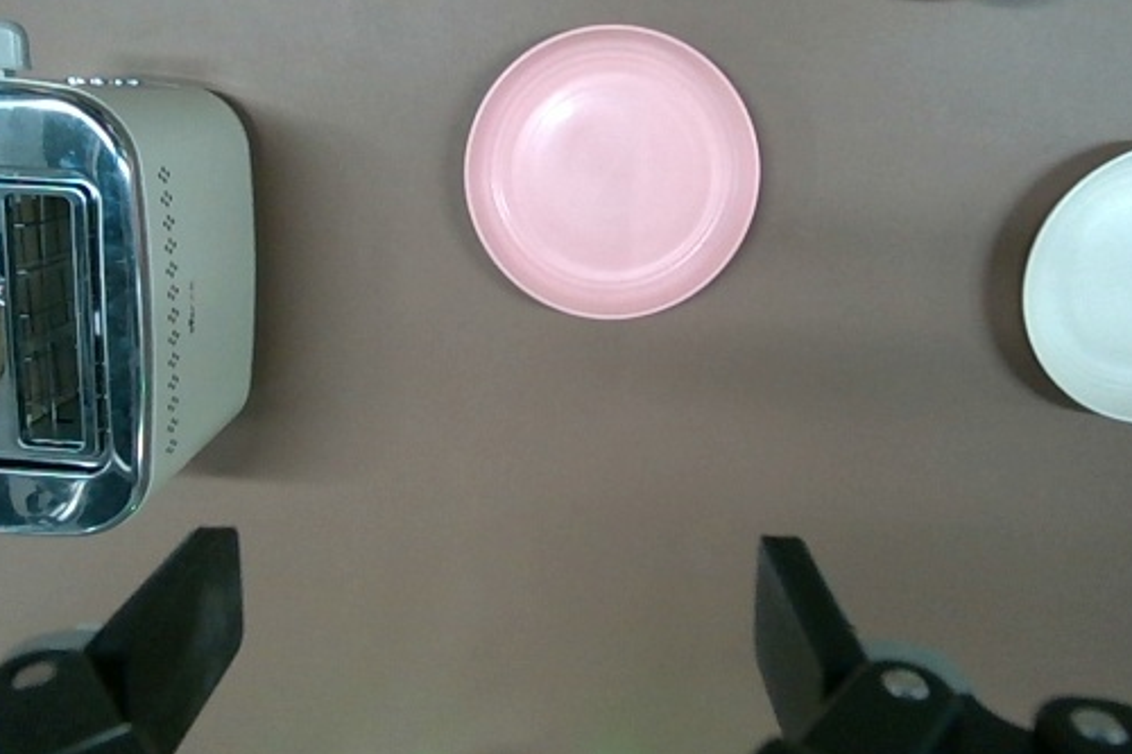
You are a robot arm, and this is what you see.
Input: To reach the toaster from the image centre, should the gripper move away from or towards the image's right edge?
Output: Away from
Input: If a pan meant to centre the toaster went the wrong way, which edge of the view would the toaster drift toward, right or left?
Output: Left
